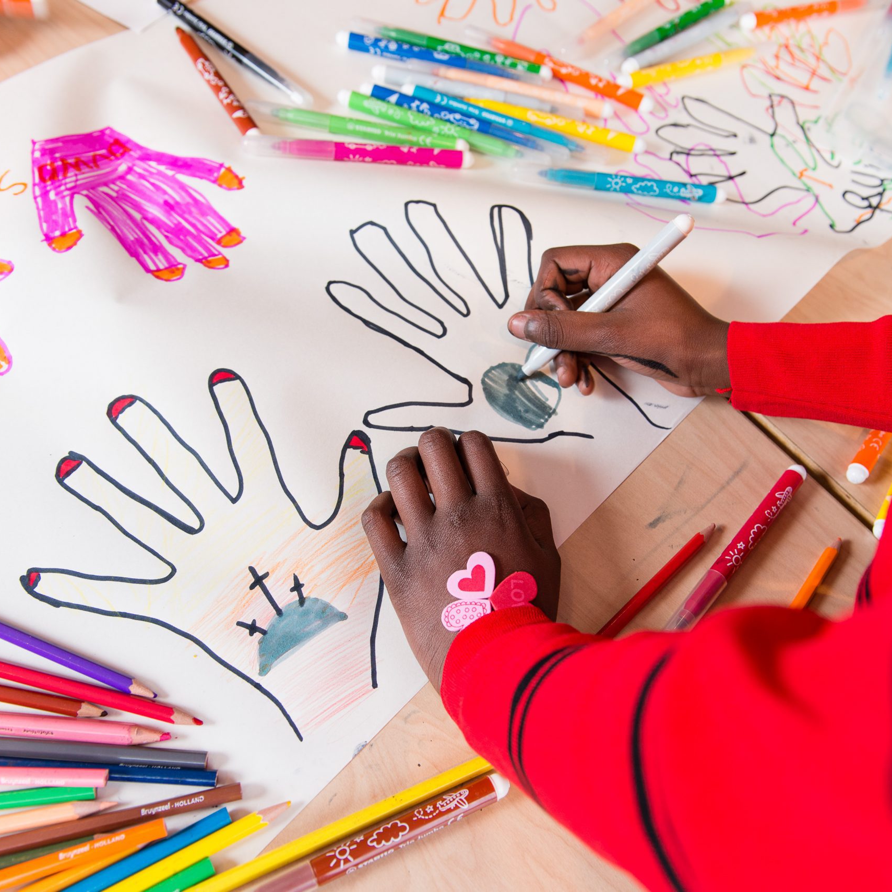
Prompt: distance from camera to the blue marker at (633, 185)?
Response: 56.2 cm

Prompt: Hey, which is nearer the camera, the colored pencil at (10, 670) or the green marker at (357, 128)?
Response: the colored pencil

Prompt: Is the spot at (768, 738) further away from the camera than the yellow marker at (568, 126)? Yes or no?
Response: no

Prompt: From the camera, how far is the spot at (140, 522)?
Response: 44.6 cm

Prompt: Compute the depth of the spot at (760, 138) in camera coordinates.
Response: 60.0 cm

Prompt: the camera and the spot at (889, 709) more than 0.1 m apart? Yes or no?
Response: yes

